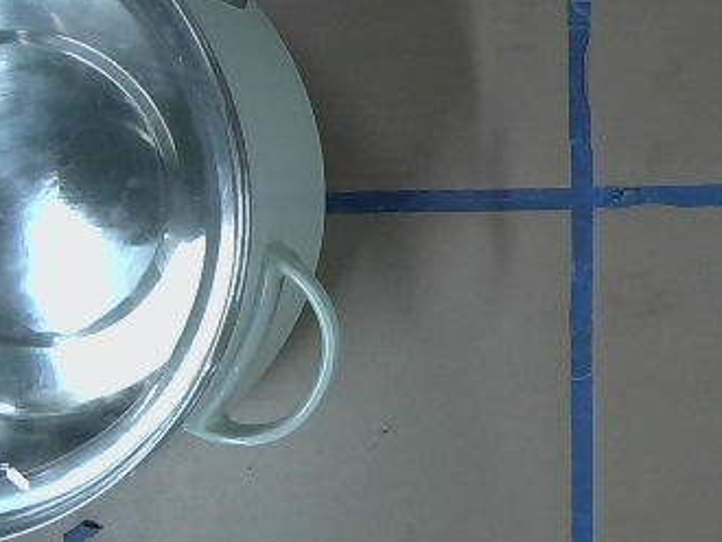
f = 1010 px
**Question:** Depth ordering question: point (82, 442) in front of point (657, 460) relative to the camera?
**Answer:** yes

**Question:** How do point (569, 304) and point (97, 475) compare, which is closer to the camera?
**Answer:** point (97, 475)

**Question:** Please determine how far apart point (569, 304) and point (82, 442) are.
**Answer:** around 0.215 m

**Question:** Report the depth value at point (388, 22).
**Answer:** around 0.456 m

